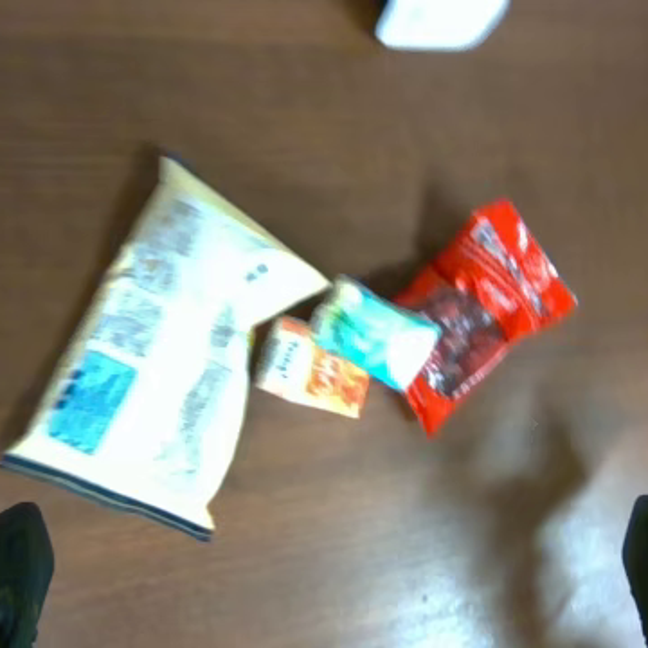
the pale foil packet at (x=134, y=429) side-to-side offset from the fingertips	left by 13.1 cm
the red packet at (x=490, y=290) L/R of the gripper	right
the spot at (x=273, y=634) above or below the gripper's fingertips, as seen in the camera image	below
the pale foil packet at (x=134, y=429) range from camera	36.8 cm
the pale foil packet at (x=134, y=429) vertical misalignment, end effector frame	down by 14.9 cm
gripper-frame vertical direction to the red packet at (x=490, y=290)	down
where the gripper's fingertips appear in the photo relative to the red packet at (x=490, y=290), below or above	below
